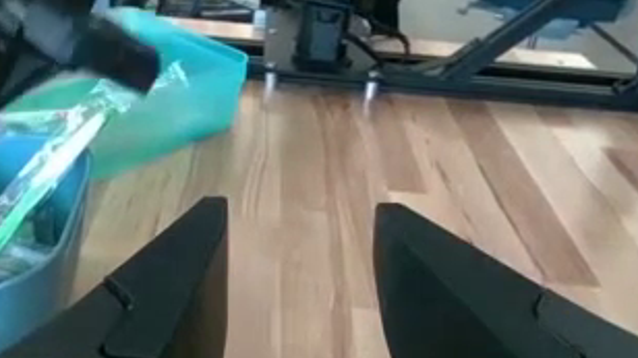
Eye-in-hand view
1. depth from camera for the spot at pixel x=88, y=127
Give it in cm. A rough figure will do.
The spot at pixel x=88, y=127 sits about 40 cm away.
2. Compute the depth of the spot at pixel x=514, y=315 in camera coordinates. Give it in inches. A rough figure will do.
Approximately 3 in.
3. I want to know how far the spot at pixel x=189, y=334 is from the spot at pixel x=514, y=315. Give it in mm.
Somewhere around 34 mm.
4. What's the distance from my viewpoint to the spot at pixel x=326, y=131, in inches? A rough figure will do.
That's 25 in.
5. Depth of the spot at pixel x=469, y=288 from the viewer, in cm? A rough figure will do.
8 cm from the camera.
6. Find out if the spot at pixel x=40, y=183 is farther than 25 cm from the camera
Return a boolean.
True
